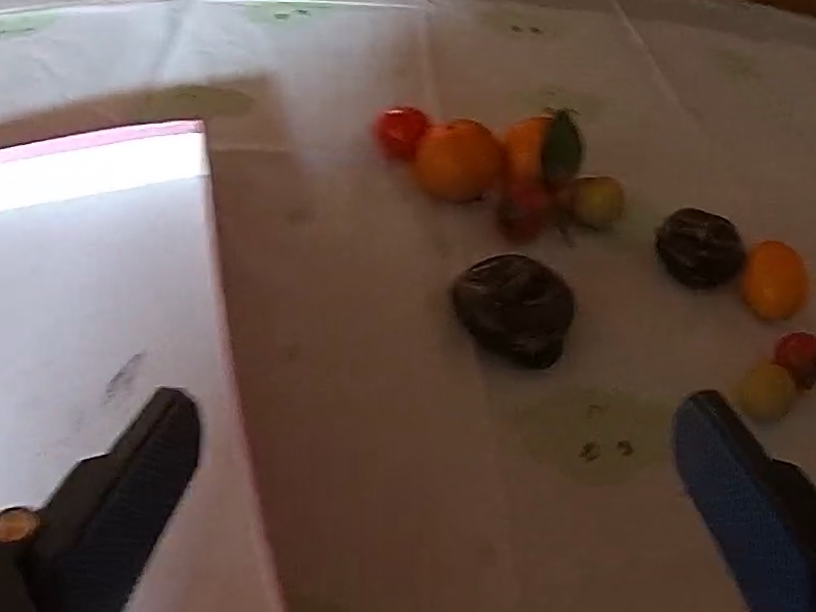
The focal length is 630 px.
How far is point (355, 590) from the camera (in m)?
0.165
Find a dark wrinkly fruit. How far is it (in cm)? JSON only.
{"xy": [517, 307], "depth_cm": 22.4}
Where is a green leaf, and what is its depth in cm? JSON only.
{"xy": [562, 141], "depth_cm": 27.4}
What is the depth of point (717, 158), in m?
0.337
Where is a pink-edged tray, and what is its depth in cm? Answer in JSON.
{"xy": [11, 302], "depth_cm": 21.3}
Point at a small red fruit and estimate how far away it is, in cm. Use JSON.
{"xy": [801, 352], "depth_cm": 22.9}
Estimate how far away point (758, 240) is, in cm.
29.6
